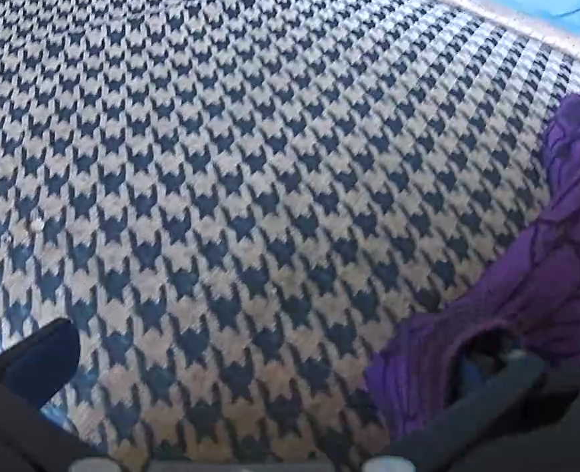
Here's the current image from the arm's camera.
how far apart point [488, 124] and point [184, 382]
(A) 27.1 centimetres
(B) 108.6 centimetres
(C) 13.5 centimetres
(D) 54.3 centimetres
(A)
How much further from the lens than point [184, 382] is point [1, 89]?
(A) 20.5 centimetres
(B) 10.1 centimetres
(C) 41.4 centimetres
(B)
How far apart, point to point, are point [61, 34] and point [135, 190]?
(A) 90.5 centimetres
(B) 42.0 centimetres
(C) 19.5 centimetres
(C)
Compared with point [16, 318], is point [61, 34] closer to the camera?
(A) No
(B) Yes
(A)
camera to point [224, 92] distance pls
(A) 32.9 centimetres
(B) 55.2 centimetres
(A)
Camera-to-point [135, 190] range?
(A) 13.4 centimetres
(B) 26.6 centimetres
(B)
